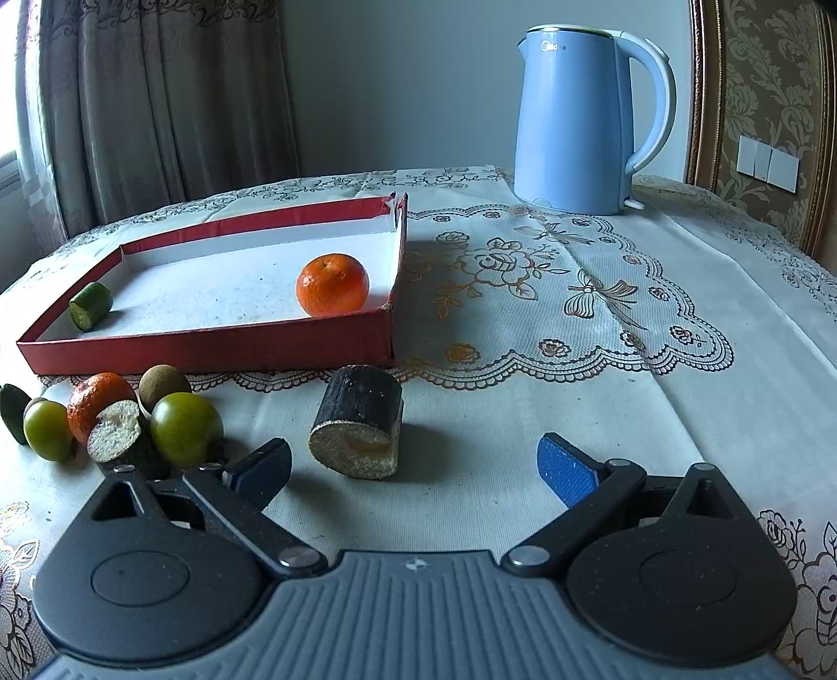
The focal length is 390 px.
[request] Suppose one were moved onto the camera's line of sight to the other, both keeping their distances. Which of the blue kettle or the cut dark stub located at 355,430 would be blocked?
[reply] the blue kettle
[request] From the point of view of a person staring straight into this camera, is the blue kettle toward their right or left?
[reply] left
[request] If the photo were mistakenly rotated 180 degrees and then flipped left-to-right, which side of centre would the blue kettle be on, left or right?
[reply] right
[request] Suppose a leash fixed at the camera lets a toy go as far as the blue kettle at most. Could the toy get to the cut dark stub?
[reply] yes
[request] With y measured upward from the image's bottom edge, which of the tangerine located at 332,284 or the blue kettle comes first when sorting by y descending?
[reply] the blue kettle
